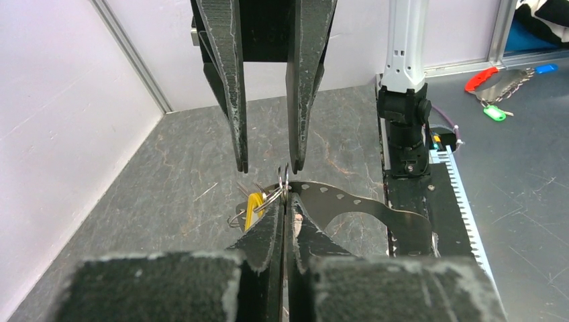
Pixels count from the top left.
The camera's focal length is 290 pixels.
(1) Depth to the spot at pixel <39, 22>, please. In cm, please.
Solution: The depth is 67.2 centimetres.
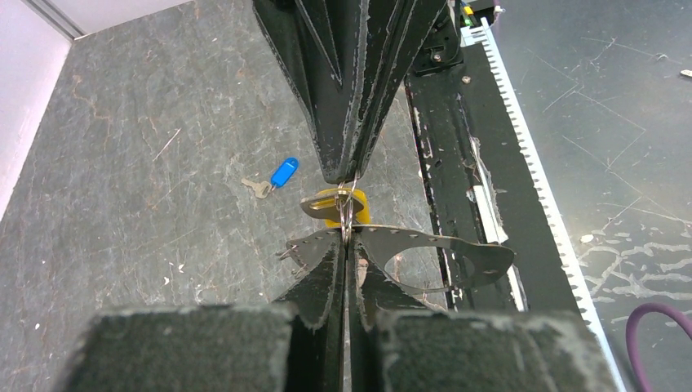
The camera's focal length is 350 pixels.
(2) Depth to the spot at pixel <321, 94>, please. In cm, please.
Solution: The depth is 13.3 centimetres.
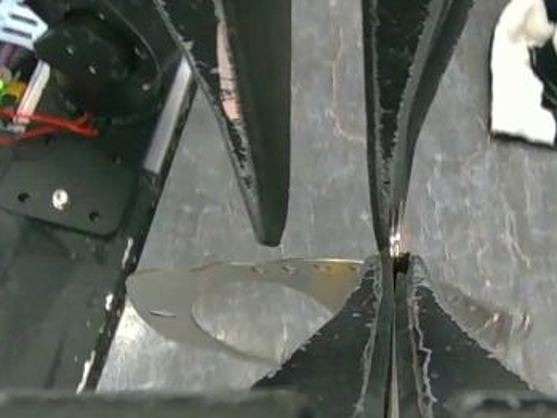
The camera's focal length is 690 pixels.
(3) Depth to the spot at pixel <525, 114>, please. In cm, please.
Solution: The depth is 51.8 centimetres.
